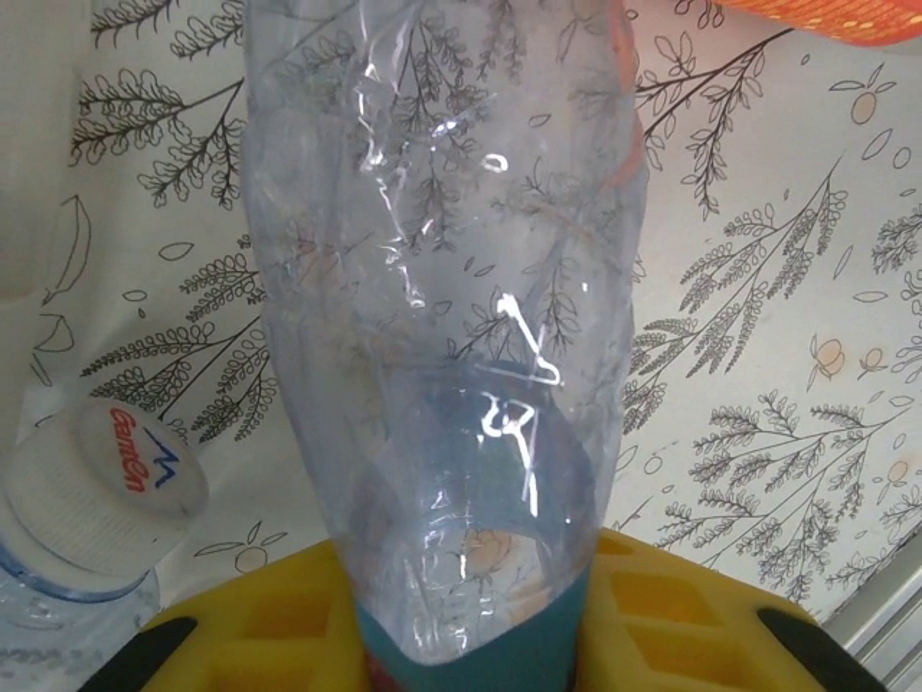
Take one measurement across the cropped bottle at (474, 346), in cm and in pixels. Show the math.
Real size ≈ 9.6 cm
Opposite edges: (270, 346), (630, 346)
Size in the image = 630 − 270 = 360 px
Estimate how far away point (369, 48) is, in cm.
11.8
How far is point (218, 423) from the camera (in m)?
0.13
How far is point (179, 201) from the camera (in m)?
0.12
